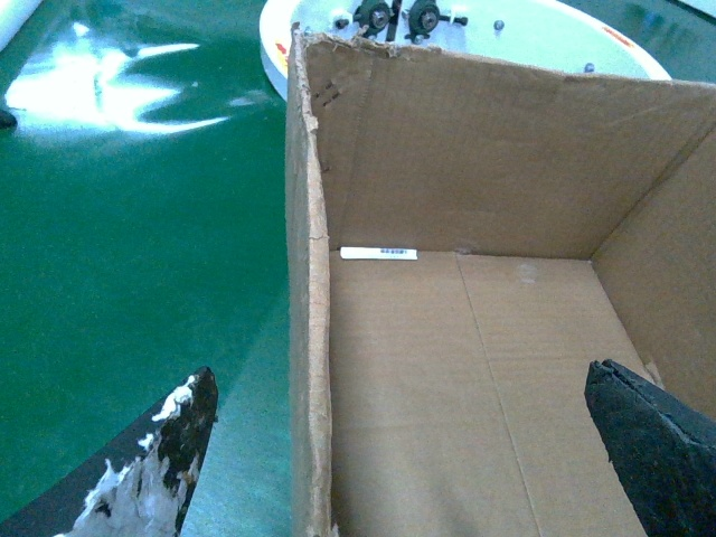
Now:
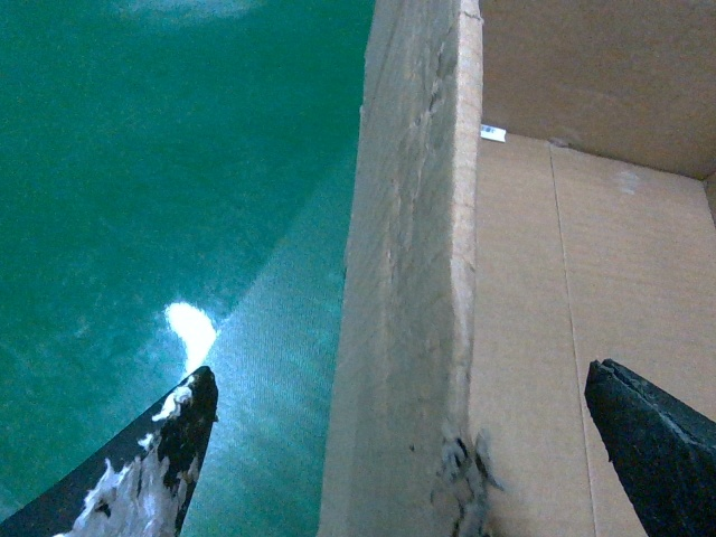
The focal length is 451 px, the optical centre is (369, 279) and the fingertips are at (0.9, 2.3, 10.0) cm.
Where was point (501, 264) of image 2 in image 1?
[431, 366]
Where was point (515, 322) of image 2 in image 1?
[452, 417]
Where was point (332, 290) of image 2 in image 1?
[285, 418]
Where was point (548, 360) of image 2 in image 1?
[488, 445]
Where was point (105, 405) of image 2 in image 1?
out of view
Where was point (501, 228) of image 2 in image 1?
[426, 335]
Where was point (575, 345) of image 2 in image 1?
[508, 427]
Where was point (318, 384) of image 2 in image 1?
[283, 512]
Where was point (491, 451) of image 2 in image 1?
out of view
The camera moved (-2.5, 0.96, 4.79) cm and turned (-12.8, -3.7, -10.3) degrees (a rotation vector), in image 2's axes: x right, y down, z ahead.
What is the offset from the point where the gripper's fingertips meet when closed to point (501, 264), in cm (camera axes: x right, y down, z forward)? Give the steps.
Same point in image 1: (431, 366)
Lens distortion: small
With the camera's turn undone = (431, 366) rotated by (12.8, 3.7, 10.3) degrees = (452, 277)
Shift in x = 452 - 501 = -49 px
Pixels from centre = 452 - 369 = 83 px
Depth = (focal length * move right - pixels from centre * move ahead) / shift = (451 * (-2.5) - 83 * 4.79) / (-49) = (-1127.5 - 397.57) / (-49) = -1525.07 / (-49) = 31.1 cm
Right of the camera = (x - centre x) * depth / focal length = (501 - 369) * 31.1 / 451 = 9.1 cm
Down from the camera = (y - centre y) * depth / focal length = (264 - 279) * 31.1 / 451 = -1.0 cm
Offset = (right, down, depth) - fingertips = (9.1, -1.0, 31.1) - (0.9, 2.3, 10.0) = (8.2, -3.3, 21.1) cm
Is that point where the fingertips would close? no
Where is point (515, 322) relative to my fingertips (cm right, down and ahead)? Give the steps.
Same point in image 1: (452, 417)
Lens distortion: small
With the camera's turn undone = (452, 417) rotated by (12.8, 3.7, 10.3) degrees = (462, 328)
Shift in x = 462 - 515 = -53 px
Pixels from centre = 462 - 369 = 93 px
Depth = (focal length * move right - pixels from centre * move ahead) / shift = (451 * (-2.5) - 93 * 4.79) / (-53) = (-1127.5 - 445.47) / (-53) = -1572.97 / (-53) = 29.7 cm
Right of the camera = (x - centre x) * depth / focal length = (515 - 369) * 29.7 / 451 = 9.6 cm
Down from the camera = (y - centre y) * depth / focal length = (322 - 279) * 29.7 / 451 = 2.8 cm
Offset = (right, down, depth) - fingertips = (9.6, 2.8, 29.7) - (0.9, 2.3, 10.0) = (8.7, 0.5, 19.7) cm
Is that point where the fingertips would close? no
